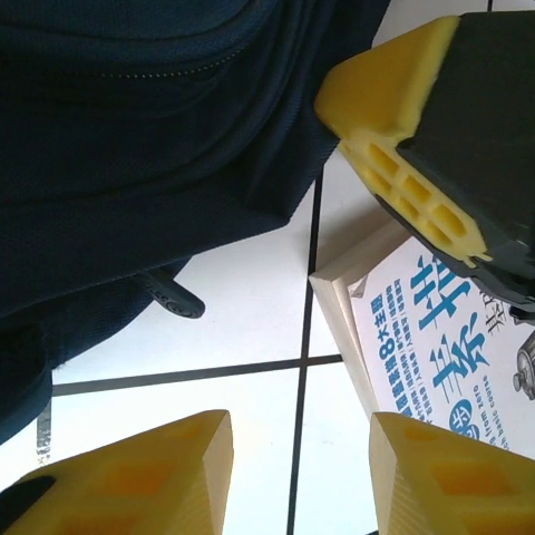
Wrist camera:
Say whether the arm needs to shift left or right to align with the workbook at <443, 357>.
The workbook at <443, 357>? right.
The workbook at <443, 357> — how far ahead of the fingertips along the approach axis (m)?
0.113 m.
